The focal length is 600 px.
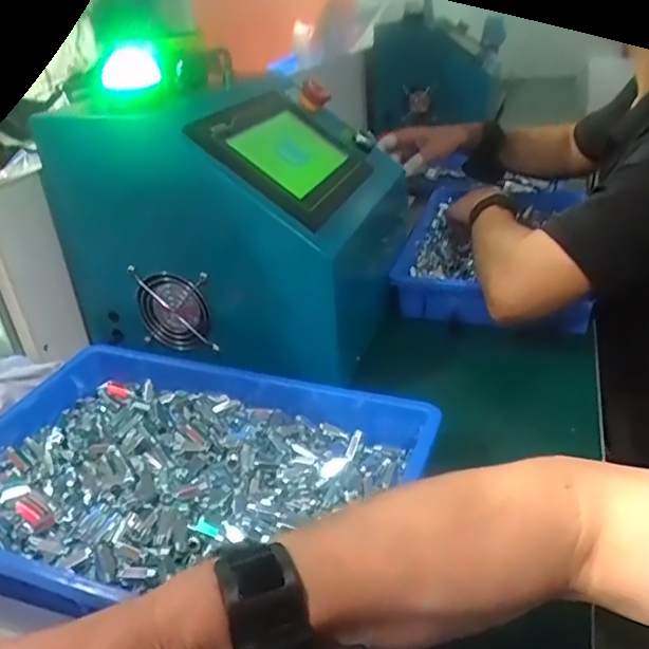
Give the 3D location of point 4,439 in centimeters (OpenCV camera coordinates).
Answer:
(-27.8, 10.0, 52.2)

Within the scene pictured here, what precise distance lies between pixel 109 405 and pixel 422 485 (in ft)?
1.12

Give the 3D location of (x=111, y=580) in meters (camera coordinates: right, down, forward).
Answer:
(-0.144, 0.173, 0.406)

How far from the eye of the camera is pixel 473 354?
0.71 meters

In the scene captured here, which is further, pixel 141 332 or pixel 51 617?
pixel 141 332

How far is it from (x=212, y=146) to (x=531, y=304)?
34.3cm

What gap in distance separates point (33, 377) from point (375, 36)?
4.087ft

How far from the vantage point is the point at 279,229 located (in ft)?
1.70

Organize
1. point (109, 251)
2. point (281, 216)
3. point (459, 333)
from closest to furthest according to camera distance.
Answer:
point (281, 216), point (109, 251), point (459, 333)

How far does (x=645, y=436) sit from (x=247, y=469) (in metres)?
0.67

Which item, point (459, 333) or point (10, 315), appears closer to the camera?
point (10, 315)

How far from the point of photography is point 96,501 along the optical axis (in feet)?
1.47

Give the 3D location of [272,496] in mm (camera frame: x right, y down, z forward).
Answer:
(-40, 132, 462)

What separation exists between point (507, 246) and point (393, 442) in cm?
23.9

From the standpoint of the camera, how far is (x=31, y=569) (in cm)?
39.8

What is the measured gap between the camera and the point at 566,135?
2.996 feet

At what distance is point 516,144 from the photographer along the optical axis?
100.2 centimetres

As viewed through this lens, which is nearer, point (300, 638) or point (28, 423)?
point (300, 638)

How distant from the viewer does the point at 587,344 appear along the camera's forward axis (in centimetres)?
68.2

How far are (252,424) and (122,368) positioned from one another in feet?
0.53

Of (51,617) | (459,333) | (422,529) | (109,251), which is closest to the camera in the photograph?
(422,529)

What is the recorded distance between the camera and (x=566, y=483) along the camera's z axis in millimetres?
318

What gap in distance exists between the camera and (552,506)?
314mm
